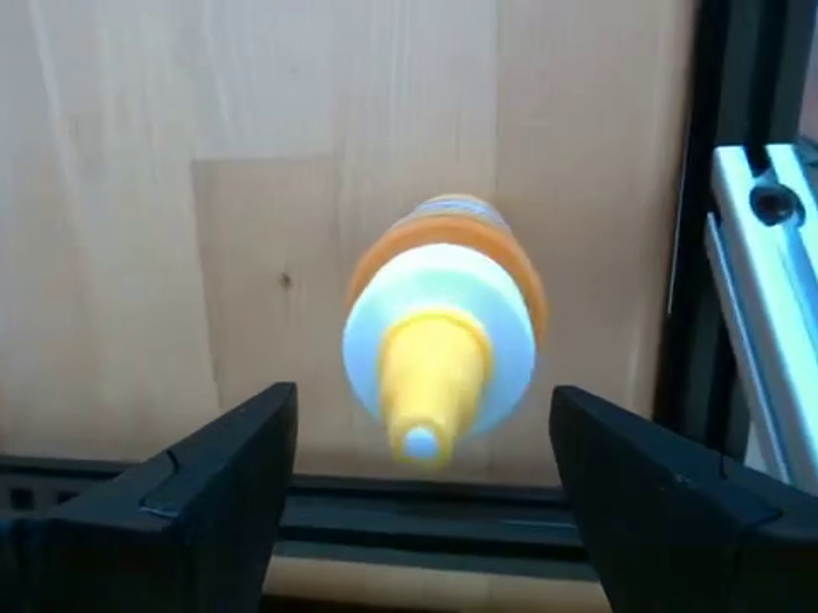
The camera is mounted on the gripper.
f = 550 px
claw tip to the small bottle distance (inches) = 1.6
